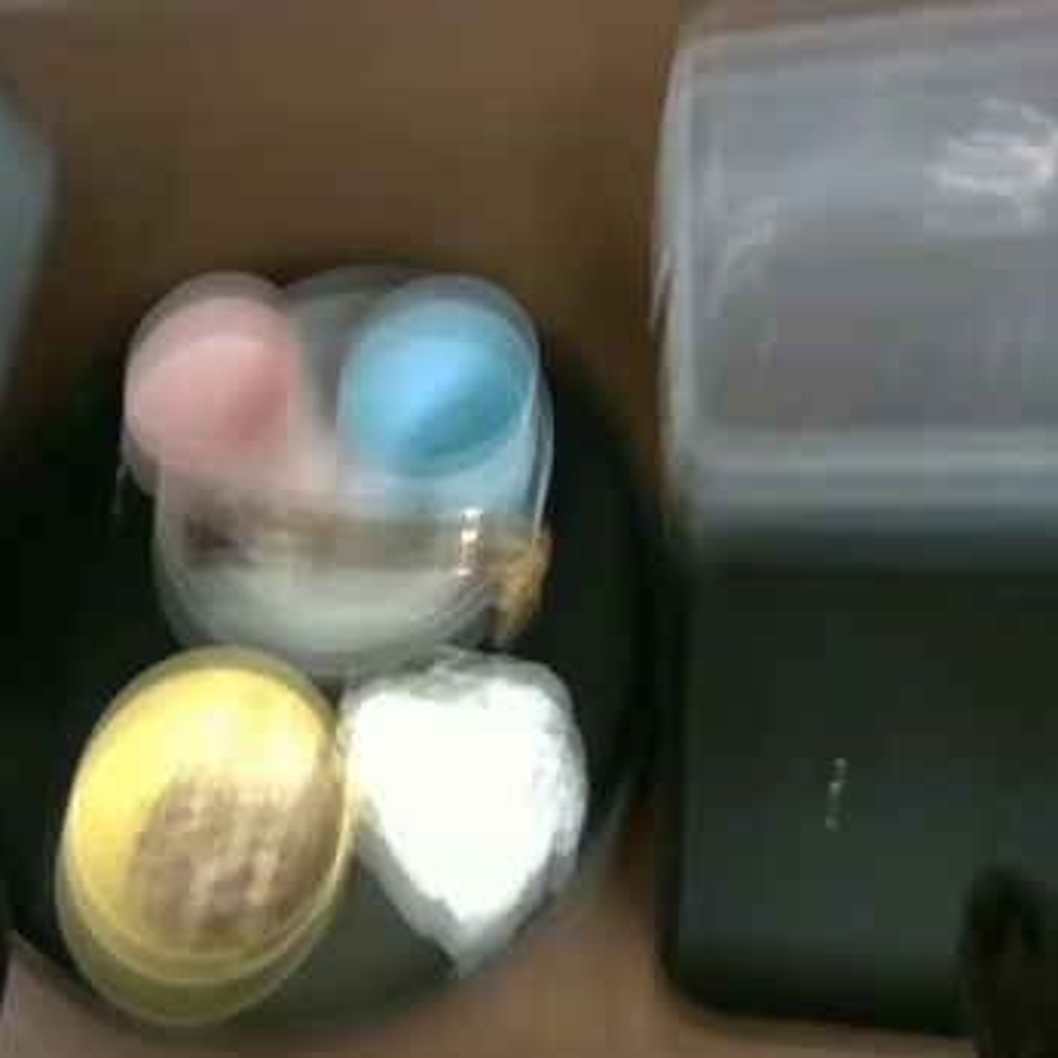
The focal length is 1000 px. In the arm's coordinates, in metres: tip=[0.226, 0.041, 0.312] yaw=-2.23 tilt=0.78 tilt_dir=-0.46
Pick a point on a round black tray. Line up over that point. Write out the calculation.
Round black tray: pixel (32, 616)
Spot straight below the gripper: (630, 896)
Gap right in the picture: about -0.286 m
Gap up in the picture: about 0.125 m
Picture right, in the arm's axes = (cos(yaw), sin(yaw)) = (cos(-2.23), sin(-2.23)) = (-0.612, -0.790)
Picture up, in the arm's axes = (-sin(yaw), cos(yaw)) = (0.790, -0.612)
Move = gap right * picture right + gap up * picture up = -0.286 * (-0.612, -0.790) + 0.125 * (0.790, -0.612) = (0.274, 0.149) m
Goal = tip + move = (0.226, 0.041) + (0.274, 0.149) = (0.500, 0.190) m
Distance to move = sqrt(0.274^2 + 0.149^2) = 0.312 m
Lined up before moving (within 0.02 m)? 0.312 >= 0.02, so no
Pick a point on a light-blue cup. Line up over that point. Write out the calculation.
Light-blue cup: pixel (438, 377)
Spot straight below the gripper: (630, 896)
Gap right in the picture: about -0.065 m
Gap up in the picture: about 0.196 m
Picture right, in the arm's axes = (cos(yaw), sin(yaw)) = (cos(-2.23), sin(-2.23)) = (-0.612, -0.790)
Picture up, in the arm's axes = (-sin(yaw), cos(yaw)) = (0.790, -0.612)
Move = gap right * picture right + gap up * picture up = -0.065 * (-0.612, -0.790) + 0.196 * (0.790, -0.612) = (0.195, -0.069) m
Goal = tip + move = (0.226, 0.041) + (0.195, -0.069) = (0.421, -0.028) m
Distance to move = sqrt(0.195^2 + (-0.069)^2) = 0.207 m
Lined up before moving (within 0.02 m)? 0.207 >= 0.02, so no
